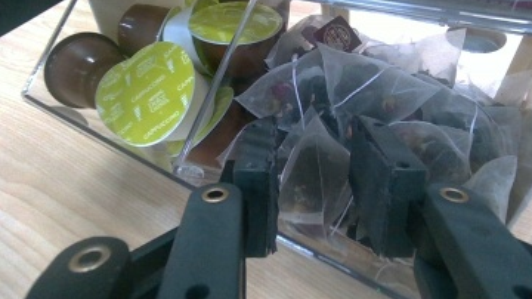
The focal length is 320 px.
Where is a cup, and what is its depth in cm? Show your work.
Pixel: (84, 55)
Edges: (58, 101), (100, 35)
Apparent span = √((100 - 58)² + (101 - 35)²) = 78 px
Actual span ≈ 4.9 cm
Depth = focal length · actual span / apparent span = 320 · 4.9 / 78 = 20.1 cm
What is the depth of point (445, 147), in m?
0.13
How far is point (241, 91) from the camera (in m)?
0.17
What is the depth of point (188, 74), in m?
0.15
